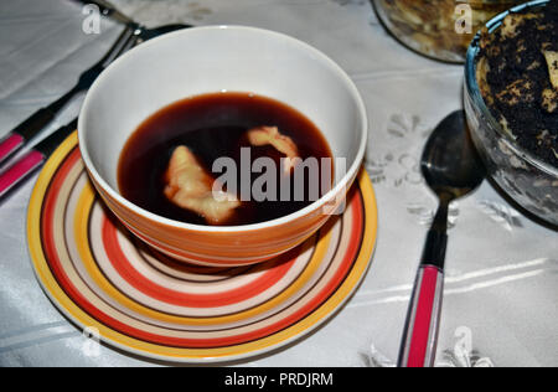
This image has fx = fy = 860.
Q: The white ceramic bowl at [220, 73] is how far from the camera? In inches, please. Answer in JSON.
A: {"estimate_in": 20.4}
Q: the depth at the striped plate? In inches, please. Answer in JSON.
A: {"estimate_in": 17.4}
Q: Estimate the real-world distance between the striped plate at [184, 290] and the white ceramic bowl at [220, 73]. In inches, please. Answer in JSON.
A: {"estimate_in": 5.7}
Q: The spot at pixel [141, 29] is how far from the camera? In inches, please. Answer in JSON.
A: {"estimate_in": 23.2}
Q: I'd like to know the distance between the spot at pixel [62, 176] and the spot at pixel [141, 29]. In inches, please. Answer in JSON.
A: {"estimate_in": 6.3}
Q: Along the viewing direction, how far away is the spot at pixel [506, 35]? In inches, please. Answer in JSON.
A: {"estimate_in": 20.7}
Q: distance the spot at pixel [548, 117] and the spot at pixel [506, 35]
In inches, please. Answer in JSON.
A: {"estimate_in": 2.8}
